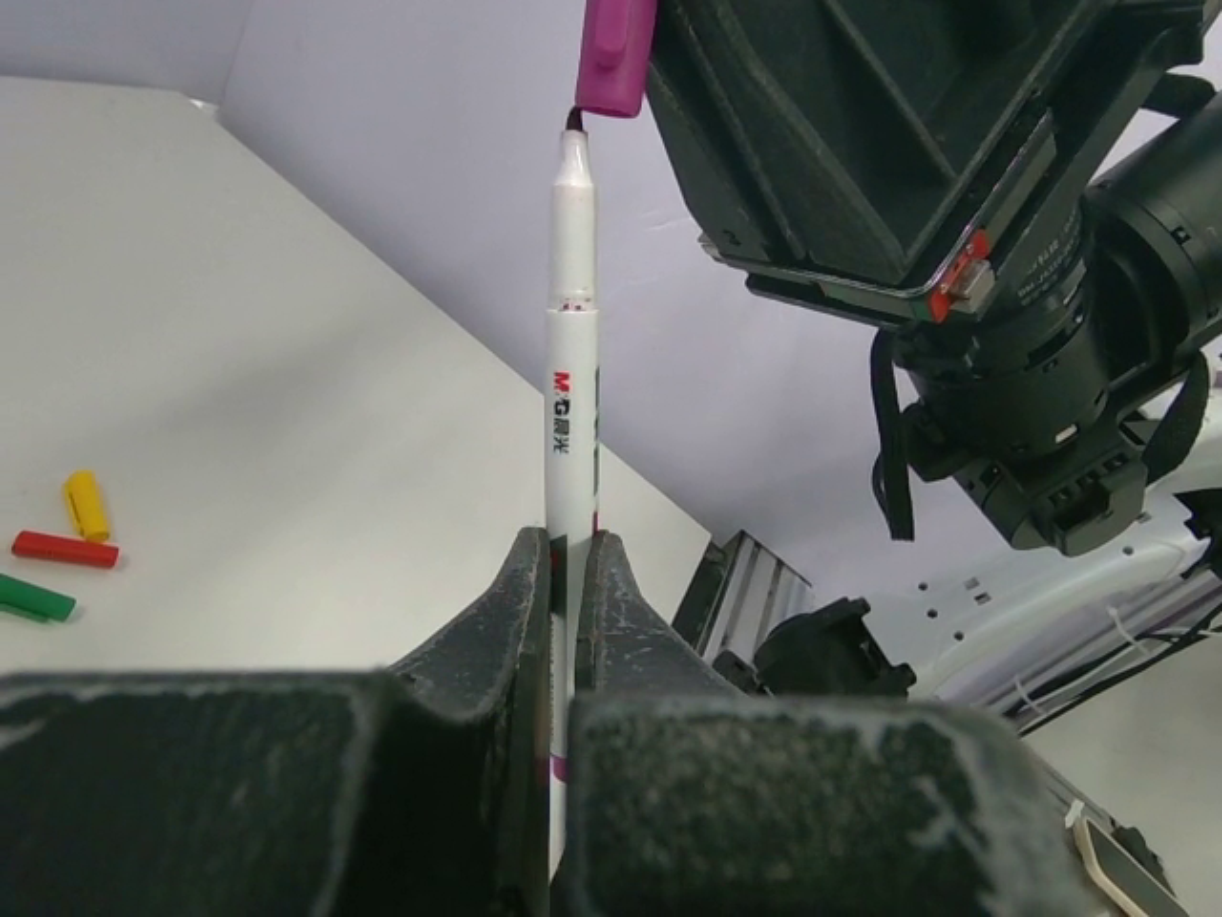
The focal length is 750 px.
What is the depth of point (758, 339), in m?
0.686
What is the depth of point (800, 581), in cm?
76.6
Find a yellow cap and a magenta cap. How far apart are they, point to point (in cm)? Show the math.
Yellow cap: pixel (83, 495), depth: about 38.2 cm
Magenta cap: pixel (617, 39), depth: about 11.5 cm
Difference in the image plane: about 28.5 cm
Depth difference = 38.2 - 11.5 = 26.7 cm
Straight-line distance = sqrt(difference in the image plane^2 + depth difference^2) = sqrt(28.5^2 + 26.7^2) = 39.1 cm
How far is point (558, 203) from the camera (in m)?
0.125
